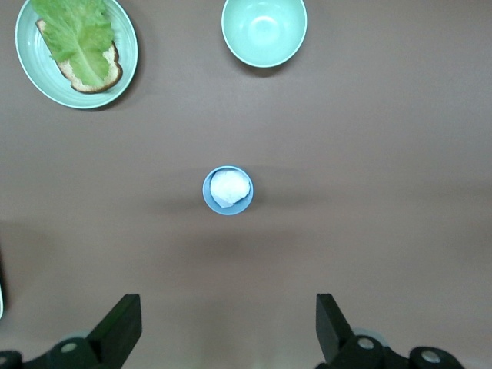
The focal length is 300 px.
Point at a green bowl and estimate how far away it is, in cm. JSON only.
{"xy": [264, 31], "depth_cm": 51.2}
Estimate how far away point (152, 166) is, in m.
0.563
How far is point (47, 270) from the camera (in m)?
0.601
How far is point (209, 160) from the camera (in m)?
0.563
